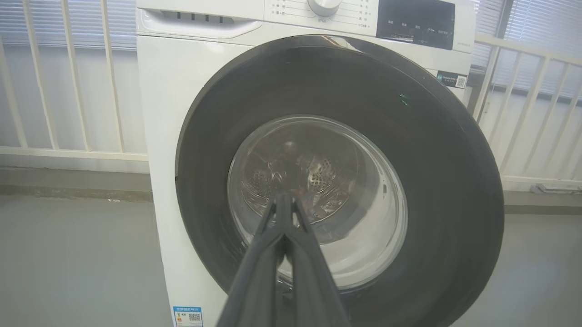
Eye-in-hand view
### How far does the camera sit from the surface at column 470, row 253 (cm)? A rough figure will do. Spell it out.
Twenty-five centimetres

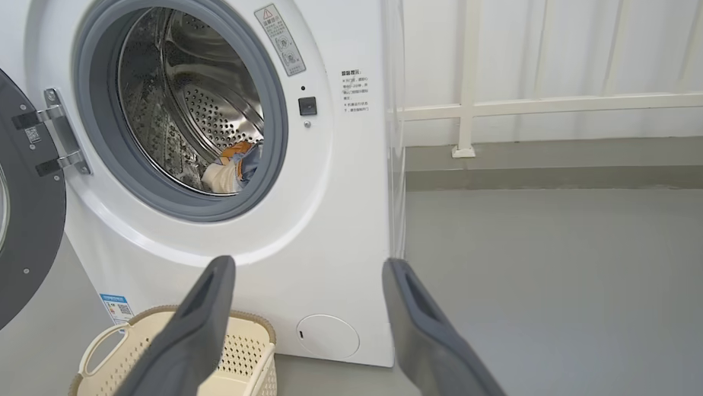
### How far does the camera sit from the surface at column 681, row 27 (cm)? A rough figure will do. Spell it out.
One hundred two centimetres

